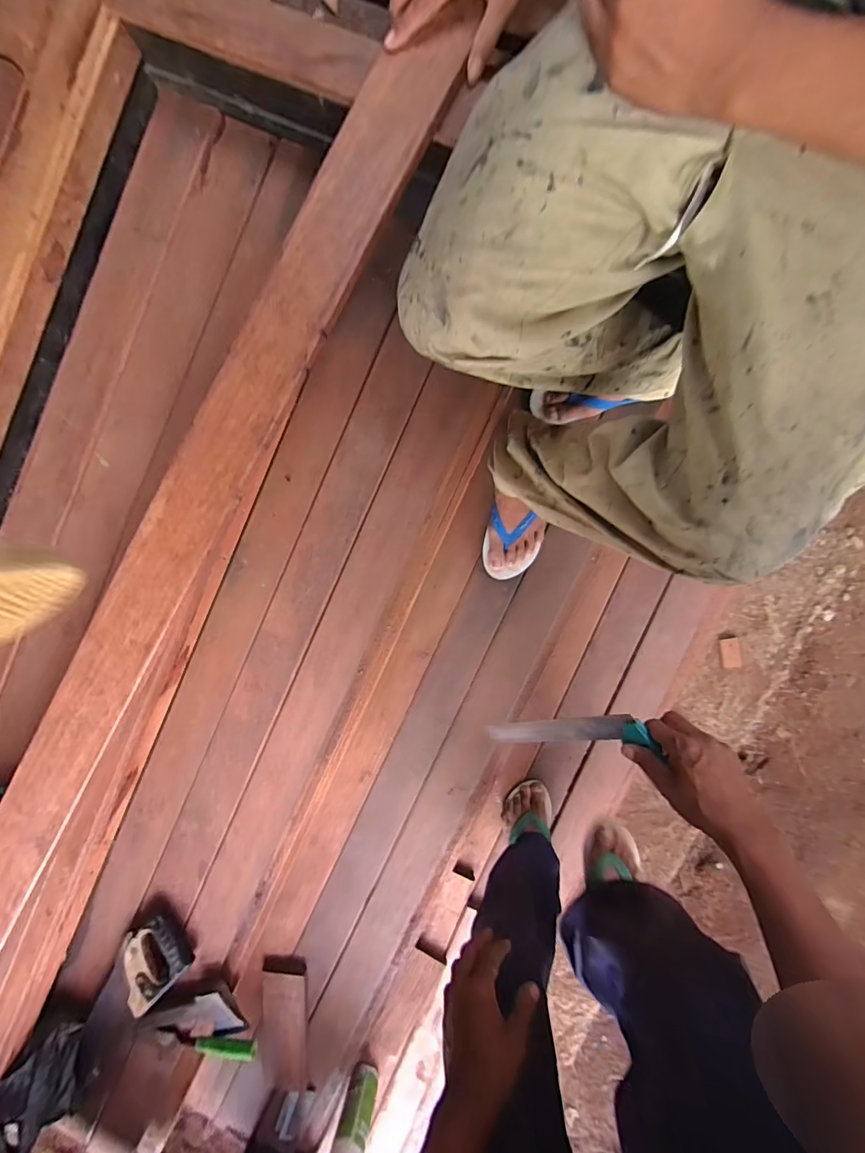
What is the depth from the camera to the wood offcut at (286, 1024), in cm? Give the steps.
Edge pixels: (282, 955), (283, 1091)
Real span parallel to the image plane ≈ 27.2 cm
Span in the image = √((283 - 282)² + (1091 - 955)²) = 136 px
Focal length ≈ 460 px
Depth = focal length × real span / span in the image = 460 × 27.2 / 136 = 92.0 cm
